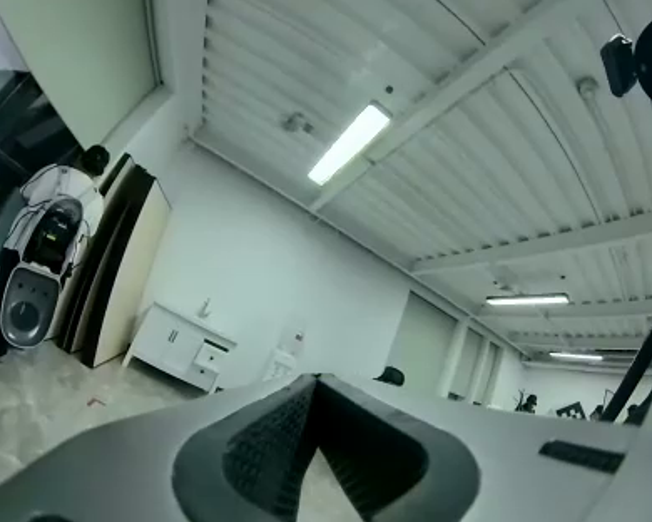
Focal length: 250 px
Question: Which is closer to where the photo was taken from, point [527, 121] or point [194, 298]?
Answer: point [527, 121]

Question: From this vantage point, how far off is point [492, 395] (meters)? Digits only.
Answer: 4.58

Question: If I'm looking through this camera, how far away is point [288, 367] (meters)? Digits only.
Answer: 2.86

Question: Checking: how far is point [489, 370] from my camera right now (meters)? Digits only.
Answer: 4.94

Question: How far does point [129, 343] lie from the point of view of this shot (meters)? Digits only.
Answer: 2.50

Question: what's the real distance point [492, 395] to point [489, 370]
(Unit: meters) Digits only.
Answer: 0.57

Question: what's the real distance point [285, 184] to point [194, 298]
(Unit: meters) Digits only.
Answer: 1.95

